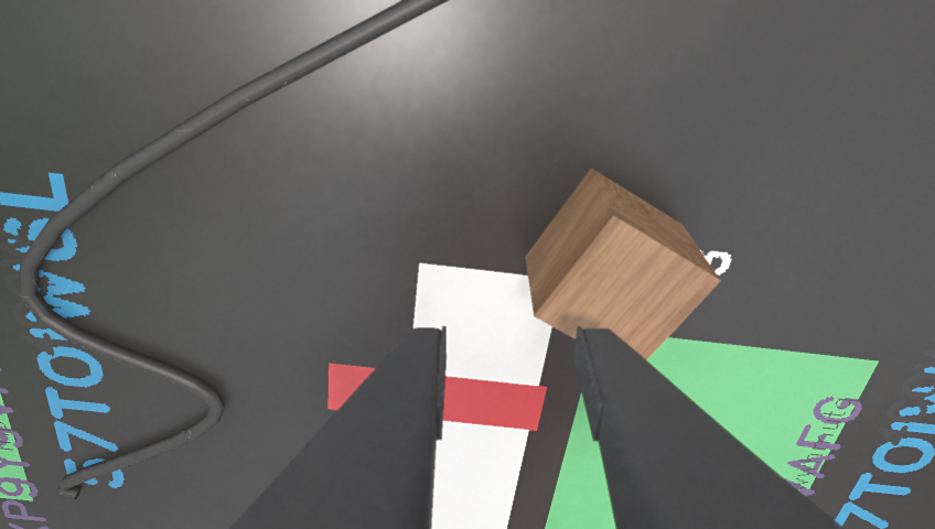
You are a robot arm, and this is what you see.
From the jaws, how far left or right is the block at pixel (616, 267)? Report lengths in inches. right: 1.1
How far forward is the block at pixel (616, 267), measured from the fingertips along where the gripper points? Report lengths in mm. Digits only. 16
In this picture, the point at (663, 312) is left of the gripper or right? right
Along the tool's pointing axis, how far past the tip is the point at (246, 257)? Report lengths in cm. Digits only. 5.2
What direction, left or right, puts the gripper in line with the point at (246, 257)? left
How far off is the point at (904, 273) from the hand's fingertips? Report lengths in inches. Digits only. 5.4
